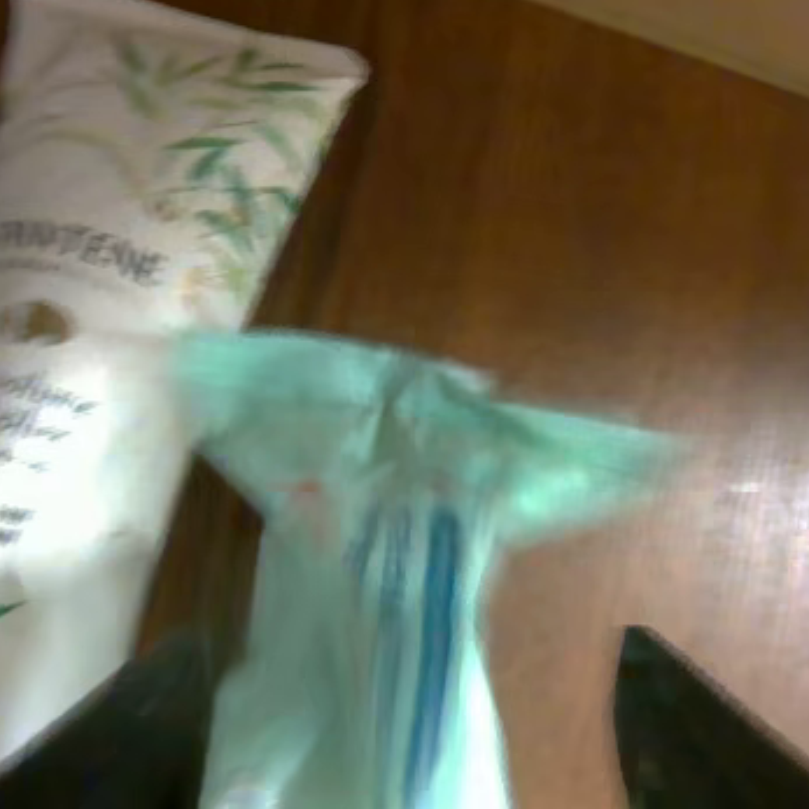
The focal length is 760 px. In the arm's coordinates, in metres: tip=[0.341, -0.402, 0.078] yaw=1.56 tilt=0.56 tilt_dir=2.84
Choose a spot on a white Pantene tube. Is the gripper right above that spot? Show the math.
White Pantene tube: at (169, 108)
Where the gripper would land: (355, 588)
Error right in the image ≈ -0.040 m
Error up in the image ≈ 0.097 m
Image right, in the arm's axes = (cos(yaw), sin(yaw)) = (cos(1.56), sin(1.56)) = (0.011, 1.000)
Image up, in the arm's axes = (-sin(yaw), cos(yaw)) = (-1.000, 0.011)
Move = error right × image right + error up × image up = -0.040 × (0.011, 1.000) + 0.097 × (-1.000, 0.011) = (-0.097, -0.039) m
Goal = tip + move = (0.341, -0.402) + (-0.097, -0.039) = (0.244, -0.441) m
Distance to move = √((-0.097)² + (-0.039)²) = 0.105 m
Lined up (within 0.02 m)? 0.105 ≥ 0.02, so no
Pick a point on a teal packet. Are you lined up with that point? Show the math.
Teal packet: at (406, 474)
Where the gripper would land: (355, 588)
Error right in the image ≈ 0.011 m
Error up in the image ≈ 0.023 m
Image right, in the arm's axes = (cos(yaw), sin(yaw)) = (cos(1.56), sin(1.56)) = (0.011, 1.000)
Image up, in the arm's axes = (-sin(yaw), cos(yaw)) = (-1.000, 0.011)
Move = error right × image right + error up × image up = 0.011 × (0.011, 1.000) + 0.023 × (-1.000, 0.011) = (-0.023, 0.011) m
Goal = tip + move = (0.341, -0.402) + (-0.023, 0.011) = (0.318, -0.391) m
Distance to move = √((-0.023)² + 0.011²) = 0.025 m
Lined up (within 0.02 m)? 0.025 ≥ 0.02, so no
